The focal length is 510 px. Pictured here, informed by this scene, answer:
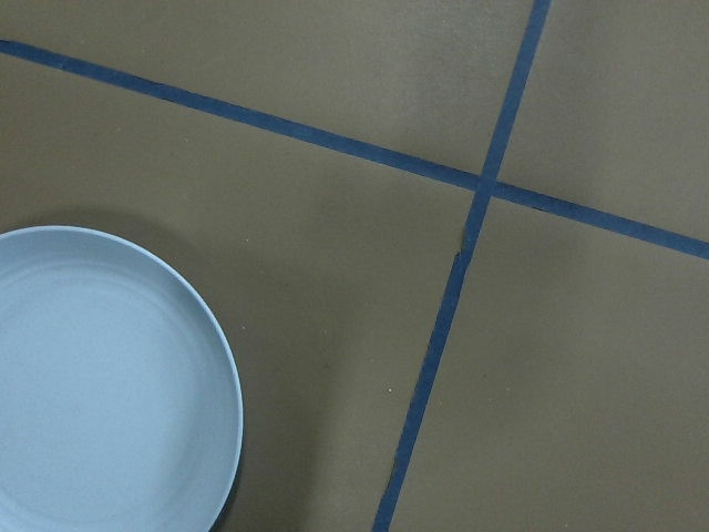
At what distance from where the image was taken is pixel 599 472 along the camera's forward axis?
31.8 cm

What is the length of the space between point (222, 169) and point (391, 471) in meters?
0.221

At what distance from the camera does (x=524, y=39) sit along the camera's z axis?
32.1 cm

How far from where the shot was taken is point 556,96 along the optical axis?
32.0 cm

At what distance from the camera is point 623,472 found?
31.7 centimetres

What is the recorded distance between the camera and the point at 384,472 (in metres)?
0.323

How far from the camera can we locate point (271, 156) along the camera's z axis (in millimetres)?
327

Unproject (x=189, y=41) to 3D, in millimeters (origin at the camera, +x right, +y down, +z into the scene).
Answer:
(-107, -144, 330)

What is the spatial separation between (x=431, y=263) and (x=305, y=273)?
3.16 inches

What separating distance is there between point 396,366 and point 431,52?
199 millimetres

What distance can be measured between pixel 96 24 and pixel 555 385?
1.227 ft

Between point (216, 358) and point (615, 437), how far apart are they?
0.825 ft

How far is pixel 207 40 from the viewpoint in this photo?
0.330 meters

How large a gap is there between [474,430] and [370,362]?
77mm

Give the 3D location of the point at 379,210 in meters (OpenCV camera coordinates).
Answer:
(0.015, -0.034, 0.324)

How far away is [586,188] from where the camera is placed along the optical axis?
1.047ft

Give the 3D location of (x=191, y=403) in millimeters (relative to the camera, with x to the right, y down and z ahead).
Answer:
(-104, 88, 322)

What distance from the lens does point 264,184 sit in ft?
1.074
